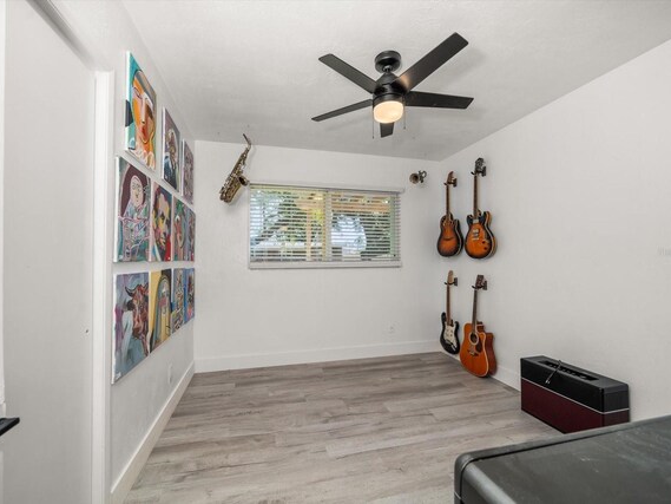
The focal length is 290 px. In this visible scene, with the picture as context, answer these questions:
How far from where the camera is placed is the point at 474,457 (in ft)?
2.23

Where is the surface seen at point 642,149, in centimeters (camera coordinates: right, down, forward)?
(199, -67, 196)

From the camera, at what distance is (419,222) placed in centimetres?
386

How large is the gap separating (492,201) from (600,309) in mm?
1346

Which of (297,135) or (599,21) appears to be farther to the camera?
(297,135)

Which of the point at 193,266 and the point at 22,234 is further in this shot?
the point at 193,266

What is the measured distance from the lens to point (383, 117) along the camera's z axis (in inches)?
69.3

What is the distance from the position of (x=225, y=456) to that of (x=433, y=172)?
12.2 feet

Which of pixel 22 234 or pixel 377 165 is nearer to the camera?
pixel 22 234

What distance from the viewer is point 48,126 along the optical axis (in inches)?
39.3

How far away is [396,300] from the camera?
3749 millimetres

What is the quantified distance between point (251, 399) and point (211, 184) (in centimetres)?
223

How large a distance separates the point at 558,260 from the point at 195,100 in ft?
10.8

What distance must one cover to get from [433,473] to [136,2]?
9.85 ft

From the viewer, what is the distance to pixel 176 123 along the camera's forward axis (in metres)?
2.39

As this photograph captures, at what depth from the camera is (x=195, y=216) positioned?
3053 mm

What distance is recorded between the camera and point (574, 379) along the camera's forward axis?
6.78 ft

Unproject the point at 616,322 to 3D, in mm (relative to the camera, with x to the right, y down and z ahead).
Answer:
(1946, 492, 2090)

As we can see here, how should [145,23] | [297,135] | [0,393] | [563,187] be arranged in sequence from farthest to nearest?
[297,135] > [563,187] > [145,23] > [0,393]

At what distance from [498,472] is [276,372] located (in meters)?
2.80

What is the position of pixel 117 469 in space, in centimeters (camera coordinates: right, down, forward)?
(-109, 108, 141)

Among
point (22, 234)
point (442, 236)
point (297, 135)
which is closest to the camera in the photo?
point (22, 234)

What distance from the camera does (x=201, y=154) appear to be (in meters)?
3.14
